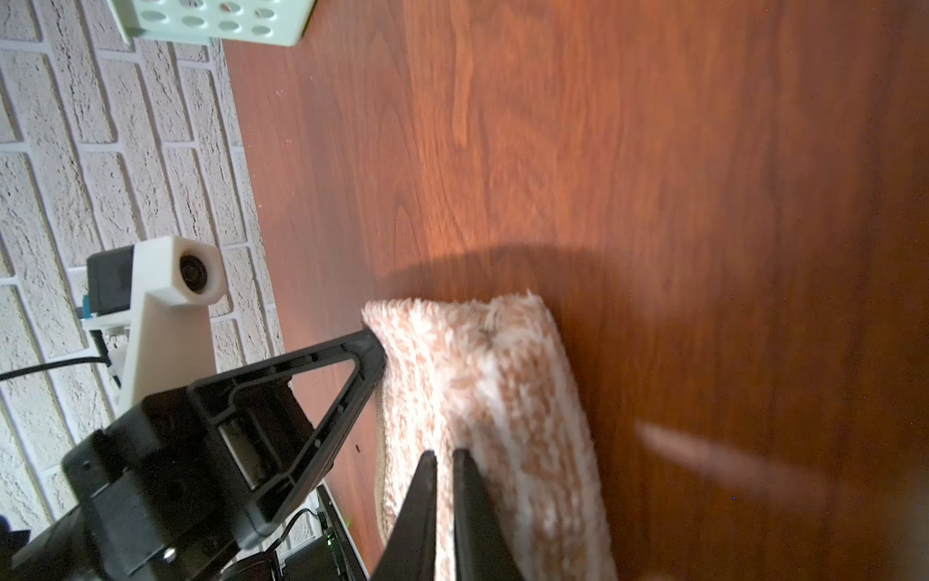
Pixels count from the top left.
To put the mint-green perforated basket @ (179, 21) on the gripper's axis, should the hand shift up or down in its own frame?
up

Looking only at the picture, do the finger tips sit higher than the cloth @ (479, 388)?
no

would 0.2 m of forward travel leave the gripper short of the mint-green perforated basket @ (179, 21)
no

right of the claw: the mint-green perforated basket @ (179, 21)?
no

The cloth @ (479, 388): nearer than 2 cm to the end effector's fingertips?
no

